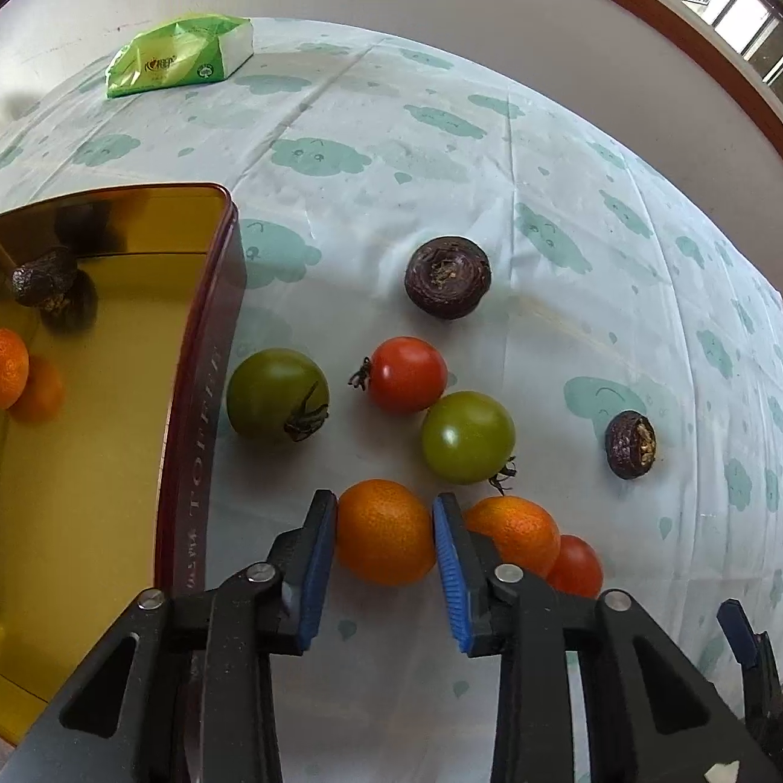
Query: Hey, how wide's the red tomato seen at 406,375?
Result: 3.0cm
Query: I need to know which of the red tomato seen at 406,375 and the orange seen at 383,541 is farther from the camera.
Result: the red tomato
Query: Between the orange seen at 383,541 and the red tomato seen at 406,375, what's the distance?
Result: 6.1cm
